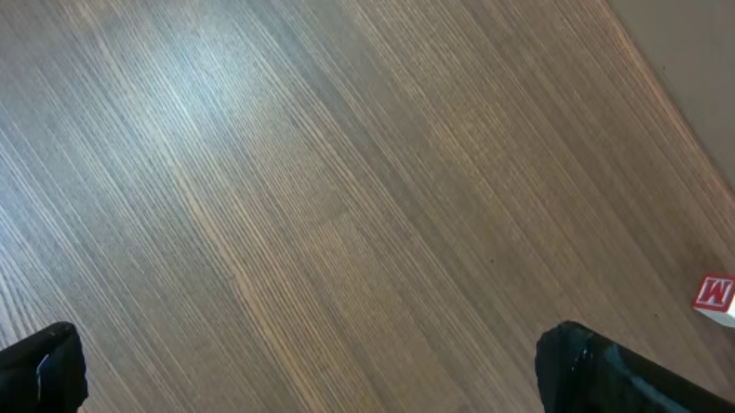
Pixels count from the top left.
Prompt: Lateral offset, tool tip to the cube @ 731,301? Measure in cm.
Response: About 30.0 cm right.

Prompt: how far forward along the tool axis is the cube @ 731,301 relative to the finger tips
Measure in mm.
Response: 203 mm forward.

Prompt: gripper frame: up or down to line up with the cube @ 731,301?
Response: Go down.

